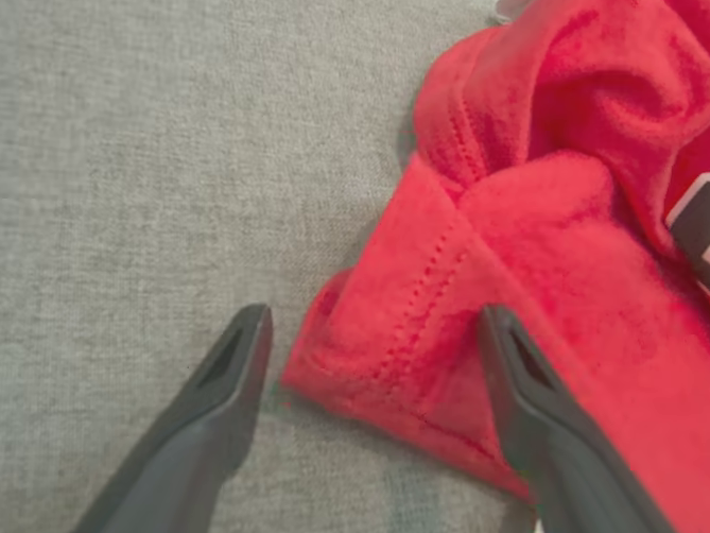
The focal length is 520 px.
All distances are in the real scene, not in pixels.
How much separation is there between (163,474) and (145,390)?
33 mm

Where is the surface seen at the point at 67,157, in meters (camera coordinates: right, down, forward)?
(-0.064, -0.024, 0.115)

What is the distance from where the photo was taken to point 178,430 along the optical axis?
0.074 metres

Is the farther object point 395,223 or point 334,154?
point 334,154

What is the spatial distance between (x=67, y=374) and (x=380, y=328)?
0.059m

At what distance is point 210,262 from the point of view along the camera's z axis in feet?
0.380

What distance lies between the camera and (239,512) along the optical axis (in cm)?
9.3

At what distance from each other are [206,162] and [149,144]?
0.014 meters

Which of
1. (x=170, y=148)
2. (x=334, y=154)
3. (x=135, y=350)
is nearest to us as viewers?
(x=135, y=350)

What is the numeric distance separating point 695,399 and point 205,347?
0.472 feet

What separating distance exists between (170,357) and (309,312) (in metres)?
0.030

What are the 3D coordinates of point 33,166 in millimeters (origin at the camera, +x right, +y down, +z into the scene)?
(-69, -22, 111)

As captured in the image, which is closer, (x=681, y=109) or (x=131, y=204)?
(x=131, y=204)

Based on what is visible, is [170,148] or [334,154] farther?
[334,154]

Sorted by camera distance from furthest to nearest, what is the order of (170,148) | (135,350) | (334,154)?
(334,154), (170,148), (135,350)

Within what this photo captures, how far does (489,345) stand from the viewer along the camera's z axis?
9.6 cm

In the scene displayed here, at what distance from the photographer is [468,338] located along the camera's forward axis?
11.1 centimetres

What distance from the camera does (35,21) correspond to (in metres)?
0.132

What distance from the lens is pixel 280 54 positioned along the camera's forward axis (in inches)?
6.36

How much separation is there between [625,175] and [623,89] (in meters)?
0.024

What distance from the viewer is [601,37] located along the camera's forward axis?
0.137 meters

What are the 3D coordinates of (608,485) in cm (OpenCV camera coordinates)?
(3.3, 2.9, 6.5)

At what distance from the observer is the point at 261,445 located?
100 mm
